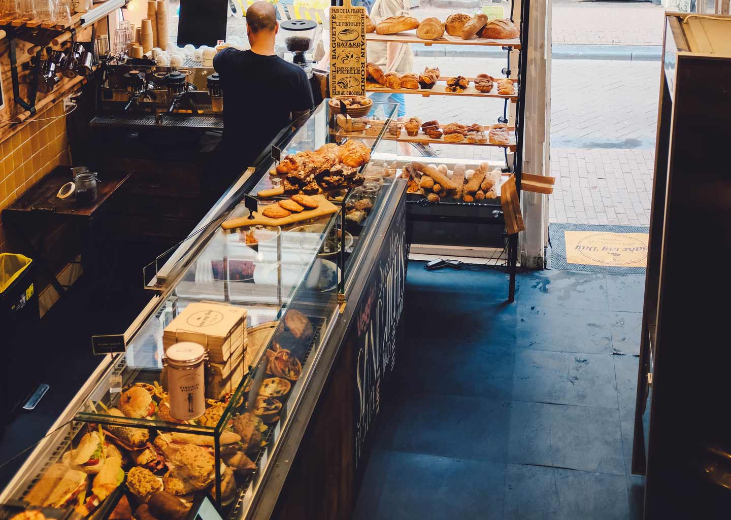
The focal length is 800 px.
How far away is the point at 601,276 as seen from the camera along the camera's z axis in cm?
565

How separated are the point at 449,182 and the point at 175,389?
11.9ft

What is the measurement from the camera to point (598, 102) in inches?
384

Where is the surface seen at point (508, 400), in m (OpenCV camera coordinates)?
(0.77, 0.76, 4.29)

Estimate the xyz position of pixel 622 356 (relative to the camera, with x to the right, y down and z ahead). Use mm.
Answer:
(1506, 569, 4680)

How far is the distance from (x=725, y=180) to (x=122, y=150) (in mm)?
4415

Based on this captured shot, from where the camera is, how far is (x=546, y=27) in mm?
5324

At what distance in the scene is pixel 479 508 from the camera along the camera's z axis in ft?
11.4

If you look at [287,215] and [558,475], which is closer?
[287,215]

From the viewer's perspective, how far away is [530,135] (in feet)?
18.2

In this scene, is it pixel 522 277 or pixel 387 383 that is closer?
pixel 387 383

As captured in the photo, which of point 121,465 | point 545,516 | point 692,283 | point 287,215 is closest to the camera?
point 121,465

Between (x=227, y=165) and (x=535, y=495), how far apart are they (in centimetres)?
265

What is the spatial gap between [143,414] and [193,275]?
64 cm

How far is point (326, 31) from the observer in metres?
6.16

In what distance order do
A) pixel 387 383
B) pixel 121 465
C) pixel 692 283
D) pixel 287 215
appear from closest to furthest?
pixel 121 465 < pixel 692 283 < pixel 287 215 < pixel 387 383

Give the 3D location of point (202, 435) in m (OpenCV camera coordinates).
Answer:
(-0.36, 0.39, 1.78)

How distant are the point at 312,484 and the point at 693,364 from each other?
128 centimetres

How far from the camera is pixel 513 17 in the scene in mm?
5414

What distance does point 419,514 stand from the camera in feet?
11.3

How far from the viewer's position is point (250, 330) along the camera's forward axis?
7.48 ft

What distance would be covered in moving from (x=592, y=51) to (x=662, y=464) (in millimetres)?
10157
